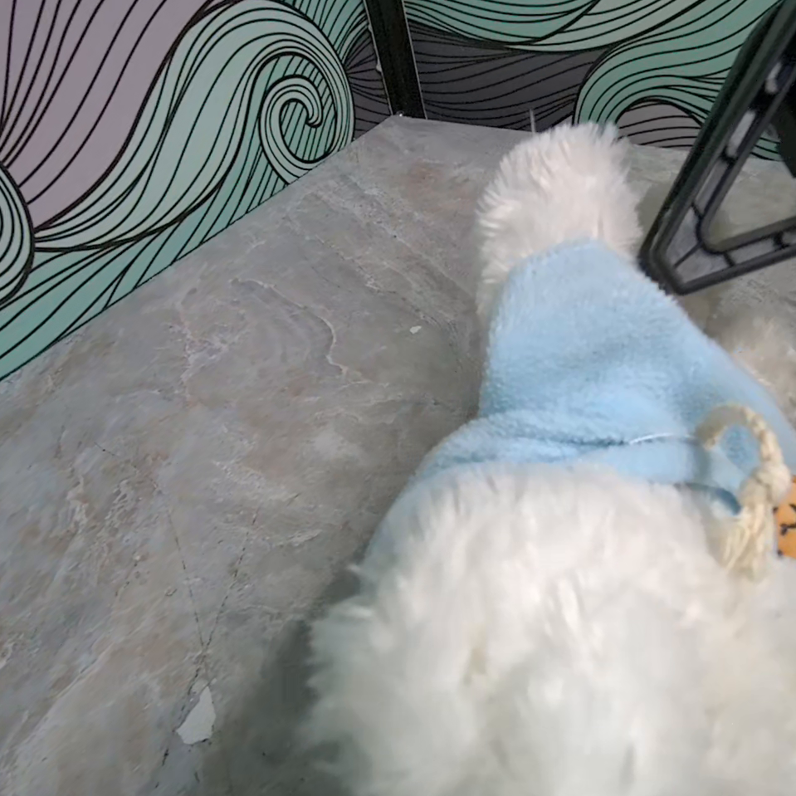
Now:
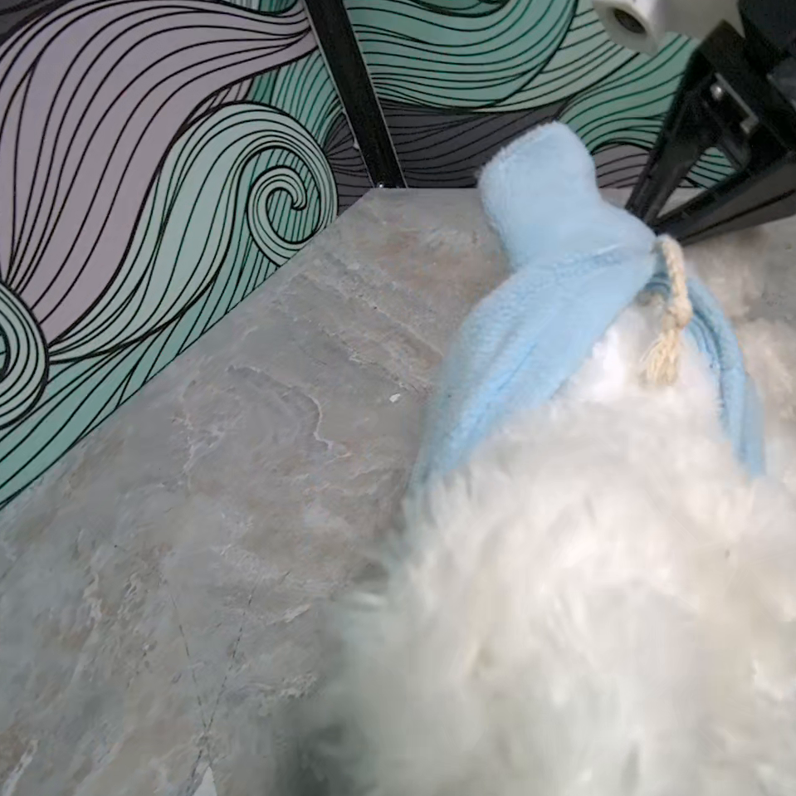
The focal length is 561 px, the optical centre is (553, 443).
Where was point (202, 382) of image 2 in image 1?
[204, 291]
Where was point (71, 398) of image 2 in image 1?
[57, 291]
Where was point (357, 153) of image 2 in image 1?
[378, 76]
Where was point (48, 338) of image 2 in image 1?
[35, 221]
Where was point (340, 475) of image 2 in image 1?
[356, 401]
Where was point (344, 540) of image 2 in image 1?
[359, 468]
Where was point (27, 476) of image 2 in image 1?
[2, 369]
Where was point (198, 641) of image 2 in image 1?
[196, 556]
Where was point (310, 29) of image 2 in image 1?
out of view
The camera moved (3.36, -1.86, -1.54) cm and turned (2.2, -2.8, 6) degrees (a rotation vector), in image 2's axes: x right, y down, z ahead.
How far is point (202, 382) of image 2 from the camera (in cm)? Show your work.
Match in image 1: (204, 291)
Lens distortion: small, but non-square pixels can throw off triangulation
Depth by eye ≈ 48.0 cm
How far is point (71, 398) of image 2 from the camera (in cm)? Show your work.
Match in image 1: (57, 291)
Lens distortion: small, but non-square pixels can throw off triangulation
Depth by eye ≈ 48.4 cm
